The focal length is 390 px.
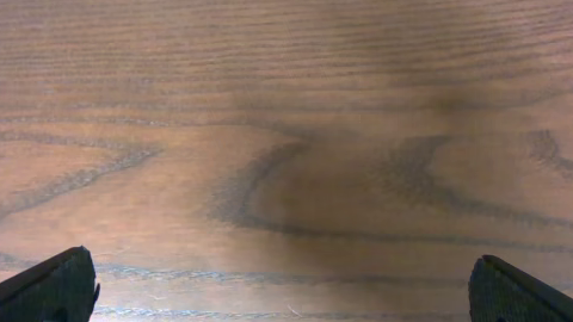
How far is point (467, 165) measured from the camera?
20.7cm

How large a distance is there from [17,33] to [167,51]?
3.71 inches

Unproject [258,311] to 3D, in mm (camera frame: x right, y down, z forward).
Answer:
(-14, 72, 189)

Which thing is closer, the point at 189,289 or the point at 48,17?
the point at 189,289

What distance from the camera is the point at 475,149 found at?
210 millimetres

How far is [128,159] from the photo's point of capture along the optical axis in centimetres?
20.7

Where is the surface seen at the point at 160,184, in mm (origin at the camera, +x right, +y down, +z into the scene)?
(-67, 12, 204)

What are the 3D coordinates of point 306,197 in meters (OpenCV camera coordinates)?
(0.010, 0.019, 0.203)

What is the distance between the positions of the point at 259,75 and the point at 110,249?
0.399ft

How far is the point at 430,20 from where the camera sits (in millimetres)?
230

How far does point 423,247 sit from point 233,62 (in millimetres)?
143

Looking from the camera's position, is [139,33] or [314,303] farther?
[139,33]

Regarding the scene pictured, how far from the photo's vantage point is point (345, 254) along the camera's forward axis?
19.6cm

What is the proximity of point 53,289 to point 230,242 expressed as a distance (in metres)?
0.12

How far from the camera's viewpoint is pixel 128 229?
0.20m

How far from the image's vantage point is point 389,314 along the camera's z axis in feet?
0.62

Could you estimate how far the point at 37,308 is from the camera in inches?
2.93

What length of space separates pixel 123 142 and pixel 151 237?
55 millimetres

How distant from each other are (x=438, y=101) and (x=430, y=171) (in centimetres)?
4.1

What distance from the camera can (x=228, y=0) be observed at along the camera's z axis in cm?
23.3

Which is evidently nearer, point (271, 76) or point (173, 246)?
point (173, 246)
